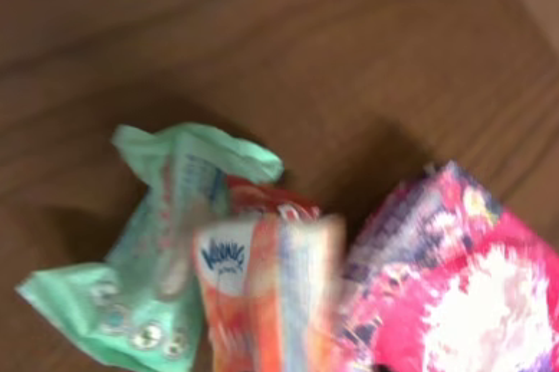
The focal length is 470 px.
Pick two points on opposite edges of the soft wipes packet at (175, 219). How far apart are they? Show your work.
True size ≈ 11.5 cm
Endpoints: (92, 357), (227, 135)
Size in pixels = sqrt((227 - 92)^2 + (357 - 135)^2) = 260 px
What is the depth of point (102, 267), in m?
0.19
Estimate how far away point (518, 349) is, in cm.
21.9
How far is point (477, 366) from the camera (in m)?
0.21
